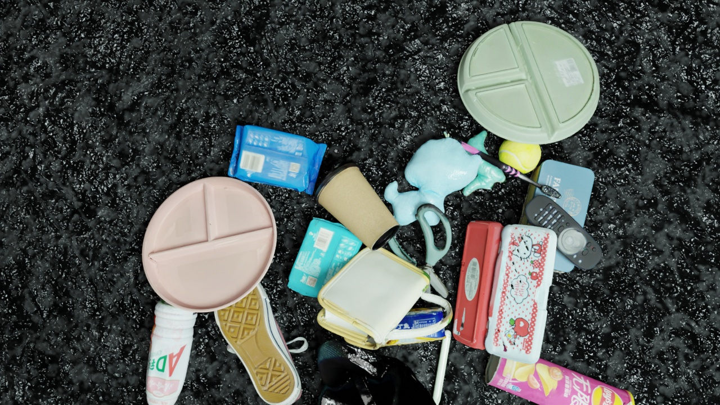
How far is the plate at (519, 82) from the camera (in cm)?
83.4
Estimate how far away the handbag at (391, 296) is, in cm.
77.9
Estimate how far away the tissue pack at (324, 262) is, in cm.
85.4
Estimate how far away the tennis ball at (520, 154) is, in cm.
83.8
